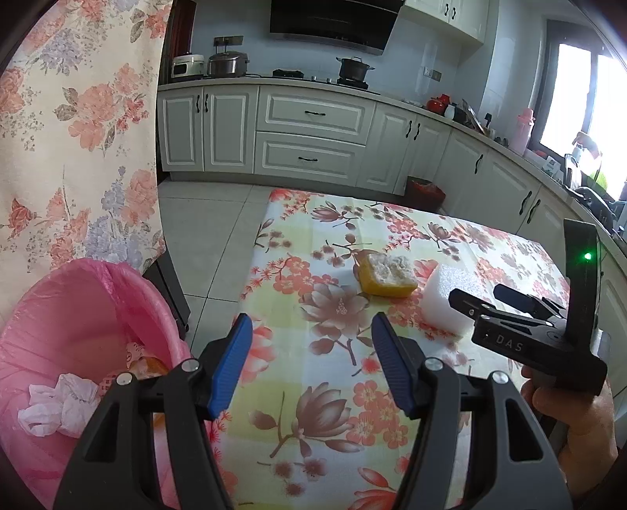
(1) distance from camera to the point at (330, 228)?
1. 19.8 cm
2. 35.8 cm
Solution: 2.
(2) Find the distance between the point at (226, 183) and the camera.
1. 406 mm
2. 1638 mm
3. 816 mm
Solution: 2.
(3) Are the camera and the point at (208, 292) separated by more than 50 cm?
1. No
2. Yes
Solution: 2.
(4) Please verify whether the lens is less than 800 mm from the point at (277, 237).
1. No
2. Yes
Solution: 2.
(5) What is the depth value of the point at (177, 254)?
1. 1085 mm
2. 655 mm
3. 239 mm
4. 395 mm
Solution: 1.
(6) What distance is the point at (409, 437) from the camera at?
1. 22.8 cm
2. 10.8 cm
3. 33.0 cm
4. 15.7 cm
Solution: 4.
